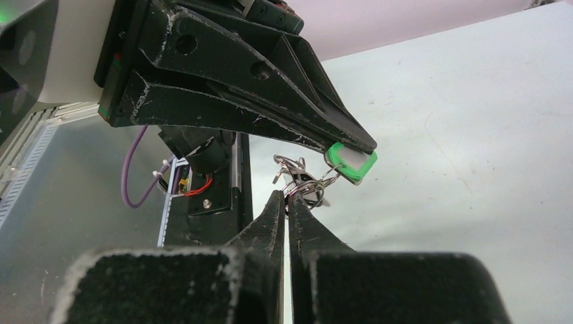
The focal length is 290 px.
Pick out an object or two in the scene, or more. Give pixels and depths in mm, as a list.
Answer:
- green tag [351, 162]: 143 mm

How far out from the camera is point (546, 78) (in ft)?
1.611

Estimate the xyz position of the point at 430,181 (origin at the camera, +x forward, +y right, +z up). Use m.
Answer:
(0.418, 0.205, -0.026)

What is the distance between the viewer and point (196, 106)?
0.120 meters

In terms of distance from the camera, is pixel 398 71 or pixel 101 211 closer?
pixel 101 211

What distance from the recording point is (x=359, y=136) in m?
0.149

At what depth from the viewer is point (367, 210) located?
0.411 metres

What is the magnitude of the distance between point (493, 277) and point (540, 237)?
0.081 meters

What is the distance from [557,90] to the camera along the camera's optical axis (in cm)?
47.1

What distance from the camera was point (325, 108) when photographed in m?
0.152

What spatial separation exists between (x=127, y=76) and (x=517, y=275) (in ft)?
1.365

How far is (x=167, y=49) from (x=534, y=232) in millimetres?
438

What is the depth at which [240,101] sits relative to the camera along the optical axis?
128 mm

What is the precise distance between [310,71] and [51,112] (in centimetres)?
89.2

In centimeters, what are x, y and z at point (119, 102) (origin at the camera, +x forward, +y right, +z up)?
(11.3, -6.6, 2.4)

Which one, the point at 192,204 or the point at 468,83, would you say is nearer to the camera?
the point at 192,204

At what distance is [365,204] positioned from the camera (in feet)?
1.365
